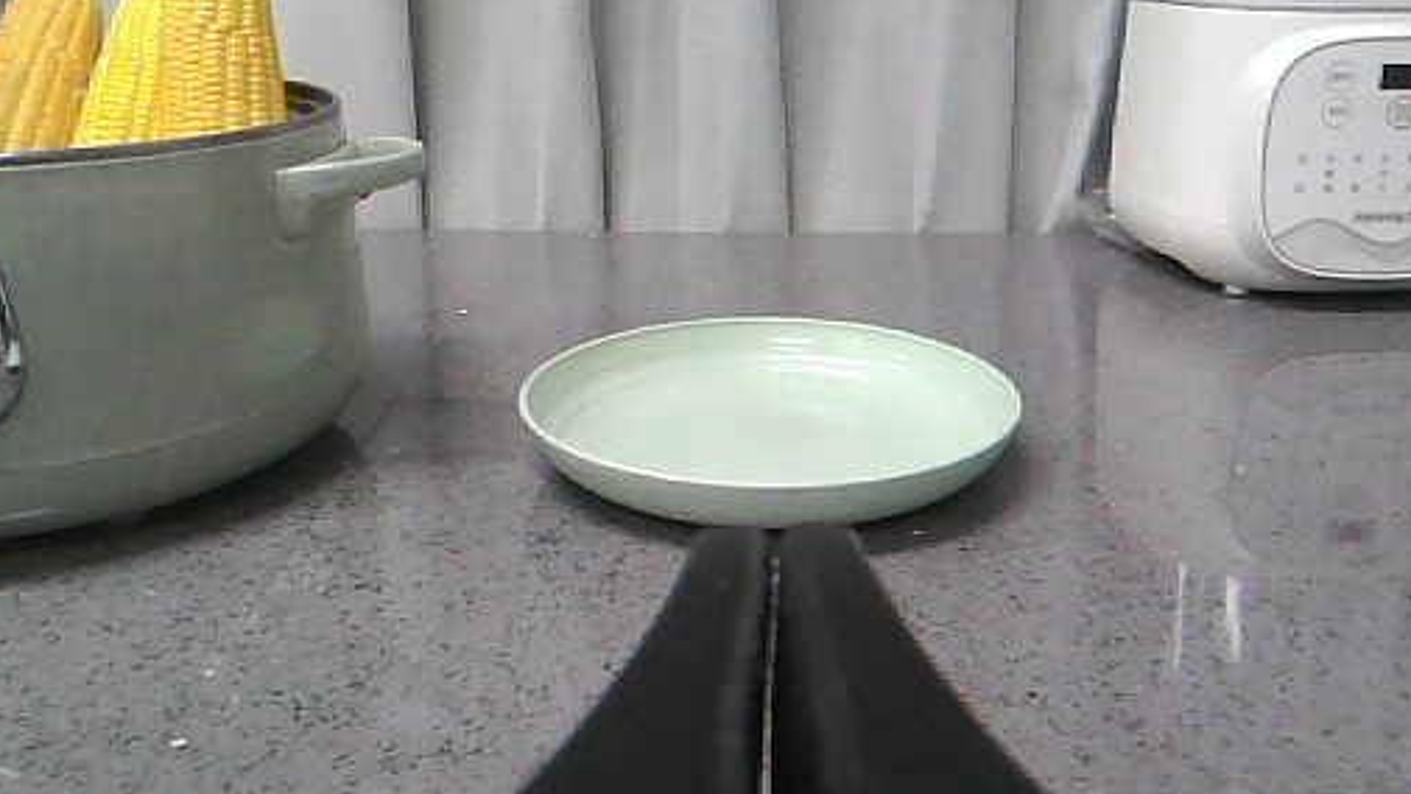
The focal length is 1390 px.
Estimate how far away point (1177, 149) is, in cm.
80.0
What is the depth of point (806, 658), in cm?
9.4
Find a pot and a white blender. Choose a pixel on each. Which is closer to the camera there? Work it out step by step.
Pot: at (124, 325), depth ≈ 44.2 cm
White blender: at (1322, 82), depth ≈ 73.4 cm
Compare the depths: 44.2 < 73.4
Closer to the camera: pot
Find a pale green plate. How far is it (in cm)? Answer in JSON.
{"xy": [727, 423], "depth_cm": 57.0}
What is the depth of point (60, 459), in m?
0.44
